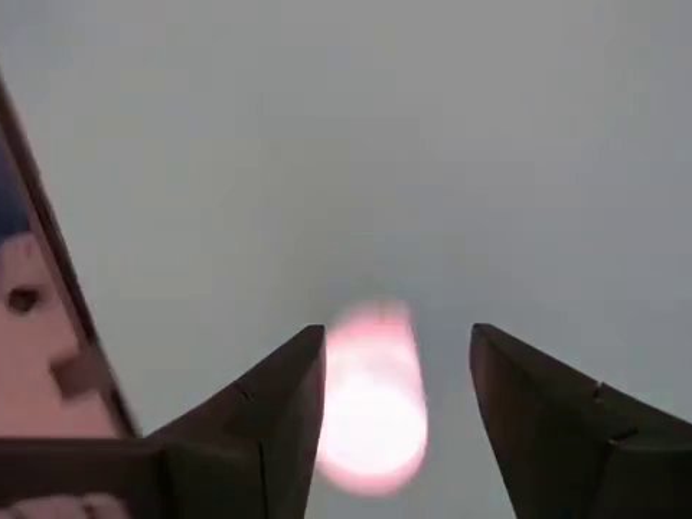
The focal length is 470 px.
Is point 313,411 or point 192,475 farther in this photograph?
point 313,411

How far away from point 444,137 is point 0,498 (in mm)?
214

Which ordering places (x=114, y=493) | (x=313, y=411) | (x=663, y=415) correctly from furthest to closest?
(x=313, y=411)
(x=663, y=415)
(x=114, y=493)

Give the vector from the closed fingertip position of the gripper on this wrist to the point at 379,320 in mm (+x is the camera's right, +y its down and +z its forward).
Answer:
(5, 12, 123)

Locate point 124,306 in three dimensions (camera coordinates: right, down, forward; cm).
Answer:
(-11.7, 2.5, 24.6)

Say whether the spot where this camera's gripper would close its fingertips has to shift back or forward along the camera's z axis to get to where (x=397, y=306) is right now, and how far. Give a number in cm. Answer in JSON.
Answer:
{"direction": "forward", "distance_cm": 12.3}

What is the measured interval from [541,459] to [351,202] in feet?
0.56

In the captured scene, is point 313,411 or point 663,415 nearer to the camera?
point 663,415

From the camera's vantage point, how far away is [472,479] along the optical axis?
23.7cm

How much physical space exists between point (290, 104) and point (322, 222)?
59mm

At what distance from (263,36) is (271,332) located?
14.6cm

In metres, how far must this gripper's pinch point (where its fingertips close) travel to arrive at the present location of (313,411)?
0.03

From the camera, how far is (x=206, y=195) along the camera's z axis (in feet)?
0.77

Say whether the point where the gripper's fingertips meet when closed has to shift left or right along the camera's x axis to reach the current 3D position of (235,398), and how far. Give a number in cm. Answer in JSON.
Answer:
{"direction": "left", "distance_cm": 2.8}

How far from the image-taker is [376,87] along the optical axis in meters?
0.22

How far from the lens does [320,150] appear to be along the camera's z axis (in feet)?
0.75

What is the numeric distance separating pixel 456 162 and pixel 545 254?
0.203 ft

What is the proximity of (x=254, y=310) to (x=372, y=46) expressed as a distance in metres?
0.14

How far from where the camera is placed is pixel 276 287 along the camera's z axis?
237mm

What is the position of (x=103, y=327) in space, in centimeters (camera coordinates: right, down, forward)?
(-13.0, 3.7, 24.8)

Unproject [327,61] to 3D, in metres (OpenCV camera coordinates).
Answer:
(-0.009, -0.095, 0.223)

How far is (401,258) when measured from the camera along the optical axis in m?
0.23

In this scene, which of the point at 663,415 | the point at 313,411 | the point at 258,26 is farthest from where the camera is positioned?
the point at 258,26

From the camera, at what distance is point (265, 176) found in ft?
0.76

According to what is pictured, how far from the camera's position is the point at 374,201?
228 millimetres

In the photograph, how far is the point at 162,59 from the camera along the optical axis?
0.23m

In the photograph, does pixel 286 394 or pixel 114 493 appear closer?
pixel 114 493
